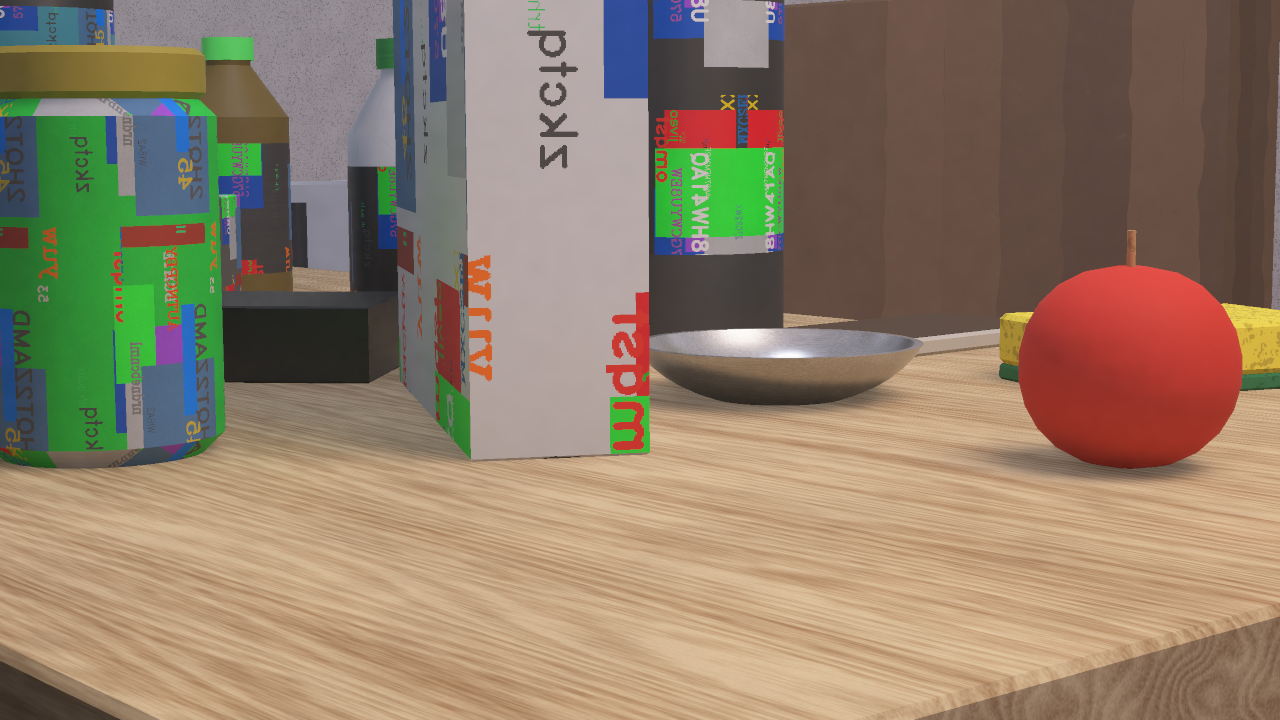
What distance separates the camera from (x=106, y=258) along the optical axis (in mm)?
576

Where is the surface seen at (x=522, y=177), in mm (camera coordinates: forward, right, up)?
(588, -34, 53)

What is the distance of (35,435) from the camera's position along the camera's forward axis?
581mm

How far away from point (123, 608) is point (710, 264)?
1.754 feet

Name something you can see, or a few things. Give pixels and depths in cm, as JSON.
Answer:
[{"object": "jar", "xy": [108, 257], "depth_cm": 57.6}]

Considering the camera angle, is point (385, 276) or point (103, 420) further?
point (385, 276)

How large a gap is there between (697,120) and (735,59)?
3.3 cm

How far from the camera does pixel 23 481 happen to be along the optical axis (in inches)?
22.28

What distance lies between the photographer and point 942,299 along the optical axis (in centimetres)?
245.1

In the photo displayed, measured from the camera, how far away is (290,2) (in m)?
5.187

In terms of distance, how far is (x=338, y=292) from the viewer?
33.22 inches

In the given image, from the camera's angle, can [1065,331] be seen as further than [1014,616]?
Yes

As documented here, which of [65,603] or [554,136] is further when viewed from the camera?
[554,136]

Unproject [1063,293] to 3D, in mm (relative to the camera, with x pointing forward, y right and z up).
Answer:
(569, 119, 19)

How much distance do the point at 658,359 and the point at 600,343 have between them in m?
0.111

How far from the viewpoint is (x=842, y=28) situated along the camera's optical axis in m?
2.543

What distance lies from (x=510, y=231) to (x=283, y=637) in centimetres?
22.1

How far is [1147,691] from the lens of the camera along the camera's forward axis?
384mm
